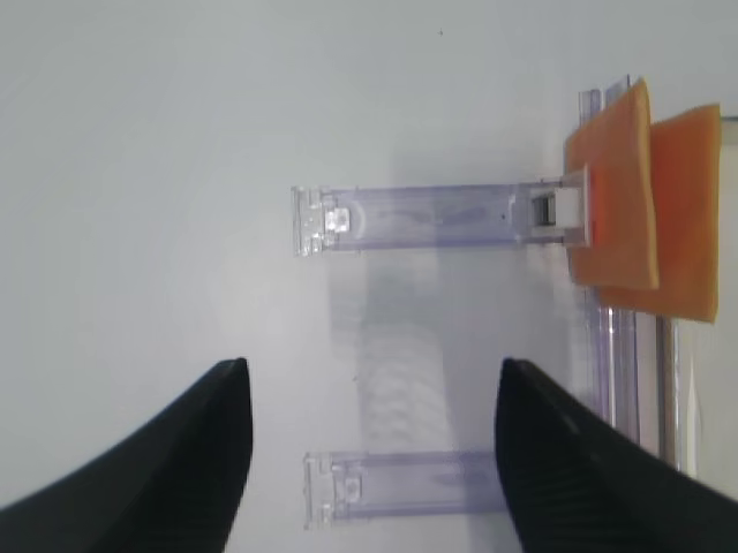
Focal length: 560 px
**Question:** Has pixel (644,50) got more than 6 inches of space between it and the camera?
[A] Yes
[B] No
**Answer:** A

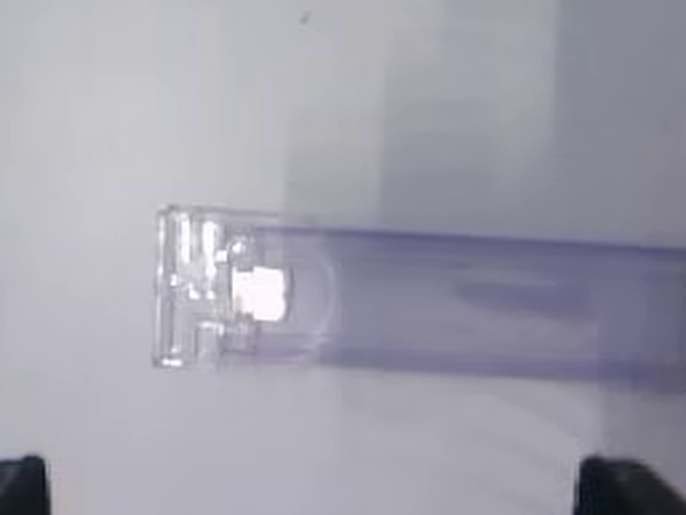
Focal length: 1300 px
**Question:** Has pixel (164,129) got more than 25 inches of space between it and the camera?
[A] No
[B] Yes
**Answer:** A

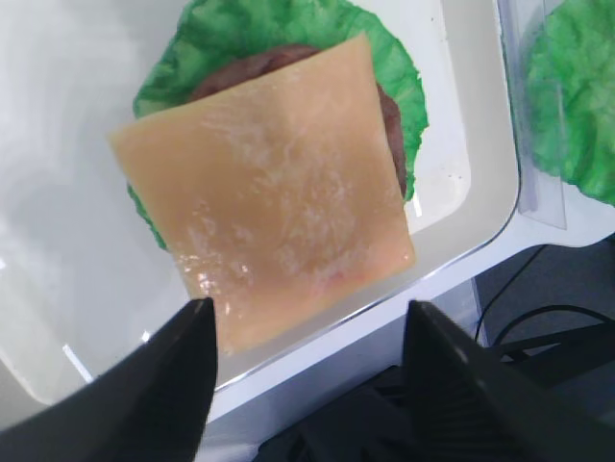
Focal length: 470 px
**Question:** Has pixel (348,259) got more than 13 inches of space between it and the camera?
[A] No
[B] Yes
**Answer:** A

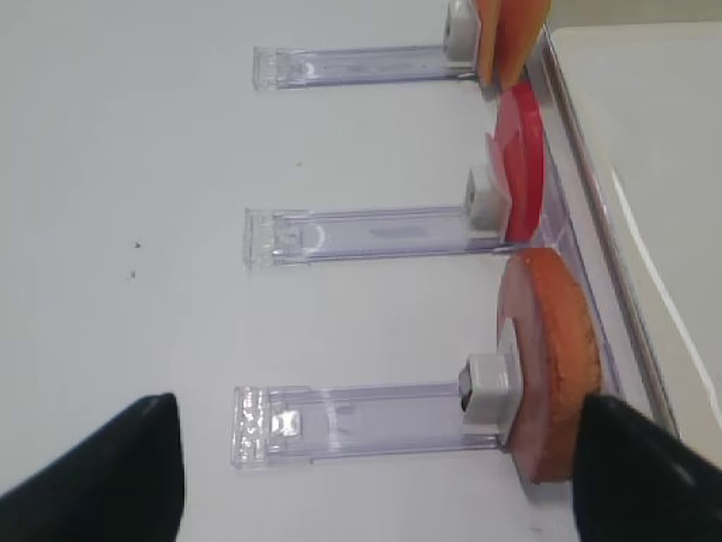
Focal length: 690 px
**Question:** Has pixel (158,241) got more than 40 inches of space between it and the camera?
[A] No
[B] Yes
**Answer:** A

